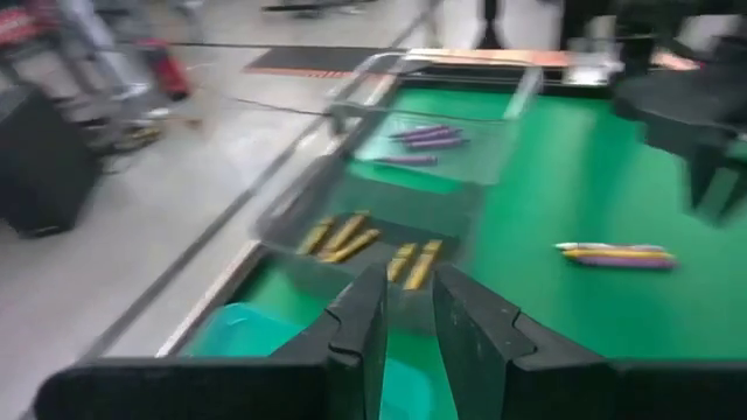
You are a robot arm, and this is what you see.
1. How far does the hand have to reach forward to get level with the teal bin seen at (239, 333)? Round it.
18 cm
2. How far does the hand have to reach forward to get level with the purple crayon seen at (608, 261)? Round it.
23 cm
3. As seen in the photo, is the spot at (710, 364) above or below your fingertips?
below
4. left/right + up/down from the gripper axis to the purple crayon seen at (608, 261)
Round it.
21 cm right, then 11 cm down
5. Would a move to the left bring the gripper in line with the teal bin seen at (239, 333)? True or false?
true
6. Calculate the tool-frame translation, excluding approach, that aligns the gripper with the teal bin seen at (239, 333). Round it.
13 cm left, then 16 cm down
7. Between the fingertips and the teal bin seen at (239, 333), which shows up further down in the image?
the teal bin seen at (239, 333)
